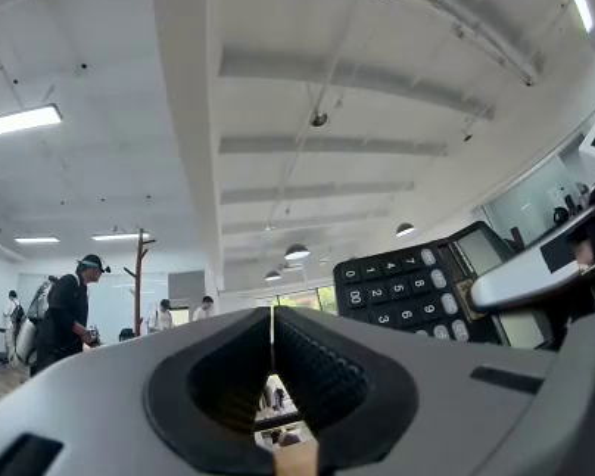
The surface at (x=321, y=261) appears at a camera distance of 7.87 m.
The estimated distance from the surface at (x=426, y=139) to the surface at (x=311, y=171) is 2.81 m.
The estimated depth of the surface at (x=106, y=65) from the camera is 1.47 m.
